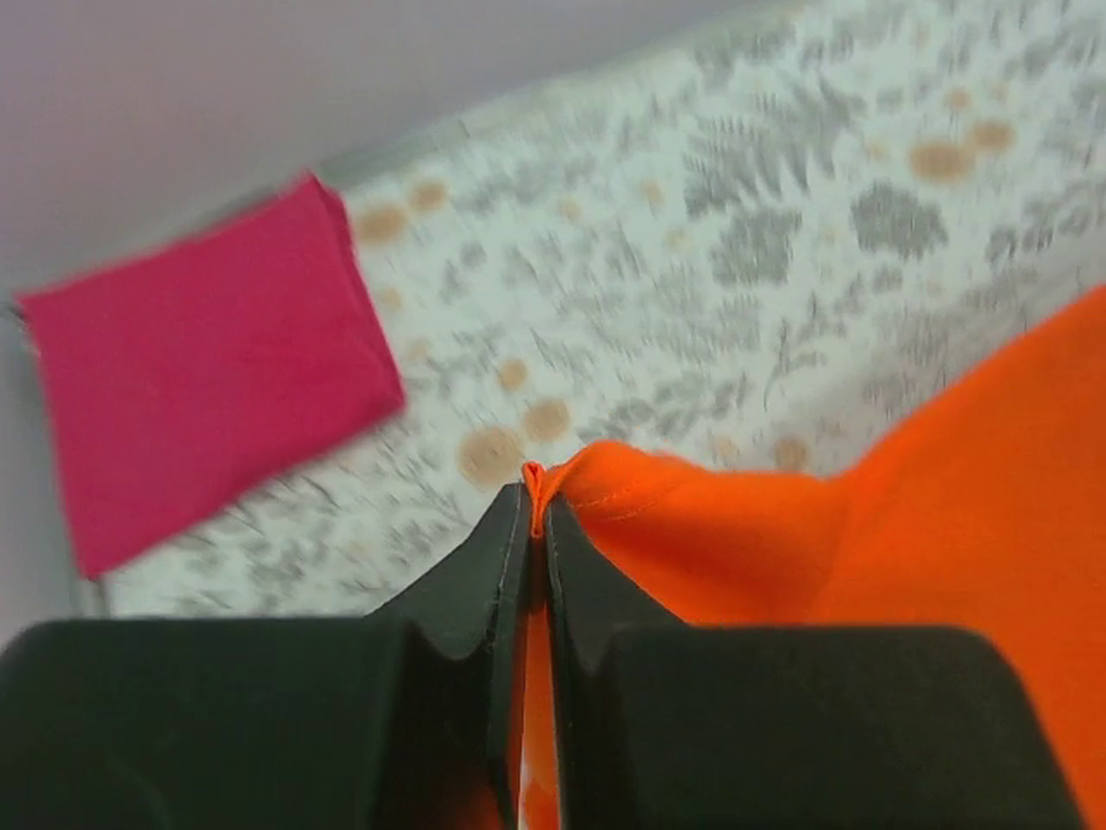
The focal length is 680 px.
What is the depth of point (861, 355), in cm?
40.3
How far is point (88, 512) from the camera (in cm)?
41.9
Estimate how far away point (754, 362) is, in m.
0.410
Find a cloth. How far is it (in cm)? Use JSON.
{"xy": [213, 362], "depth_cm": 43.7}
